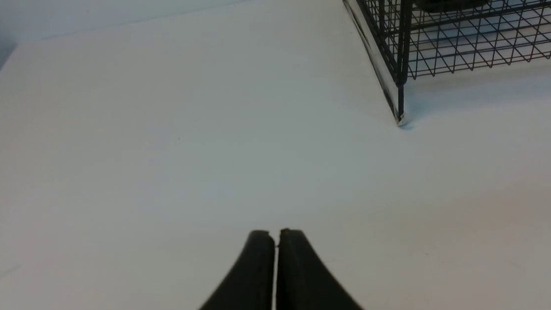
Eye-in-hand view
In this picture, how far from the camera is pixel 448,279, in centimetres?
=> 27.3 centimetres
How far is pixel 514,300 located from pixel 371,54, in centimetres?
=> 26.4 centimetres
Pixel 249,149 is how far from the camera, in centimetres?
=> 38.2 centimetres
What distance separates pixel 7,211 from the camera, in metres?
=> 0.365 metres
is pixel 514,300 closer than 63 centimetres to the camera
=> yes
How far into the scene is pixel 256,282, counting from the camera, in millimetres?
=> 87 millimetres
